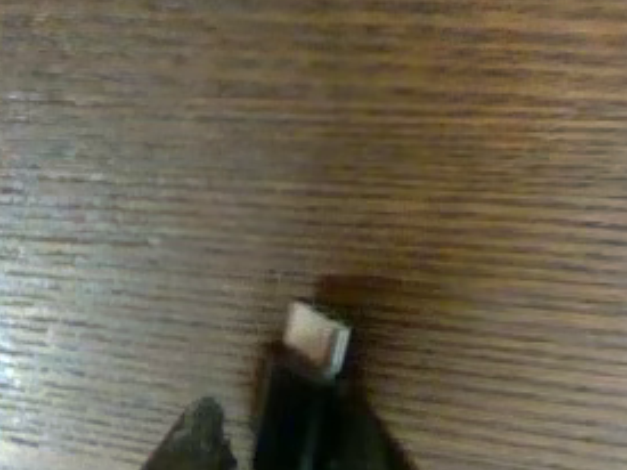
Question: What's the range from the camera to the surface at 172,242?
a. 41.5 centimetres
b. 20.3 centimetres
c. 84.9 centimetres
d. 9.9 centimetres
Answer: d

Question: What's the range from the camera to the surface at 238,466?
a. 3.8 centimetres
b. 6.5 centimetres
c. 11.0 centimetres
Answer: c

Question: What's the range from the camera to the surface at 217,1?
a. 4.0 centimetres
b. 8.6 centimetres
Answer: b

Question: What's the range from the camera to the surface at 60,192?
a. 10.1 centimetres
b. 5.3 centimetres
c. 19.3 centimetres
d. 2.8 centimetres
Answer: a

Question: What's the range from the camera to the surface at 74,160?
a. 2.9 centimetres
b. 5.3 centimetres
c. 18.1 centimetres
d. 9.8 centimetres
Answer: d

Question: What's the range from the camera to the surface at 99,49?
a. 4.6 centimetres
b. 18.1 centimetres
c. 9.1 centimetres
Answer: c

